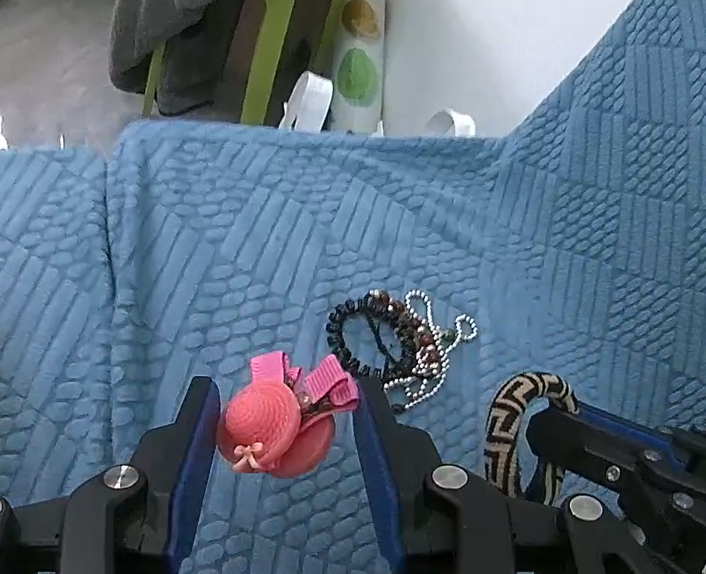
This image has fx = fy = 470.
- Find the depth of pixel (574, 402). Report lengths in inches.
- 6.1 in
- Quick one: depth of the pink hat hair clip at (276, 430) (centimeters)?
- 10.7 cm
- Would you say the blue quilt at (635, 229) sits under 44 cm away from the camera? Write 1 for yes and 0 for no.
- 1
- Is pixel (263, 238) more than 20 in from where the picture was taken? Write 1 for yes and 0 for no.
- 0
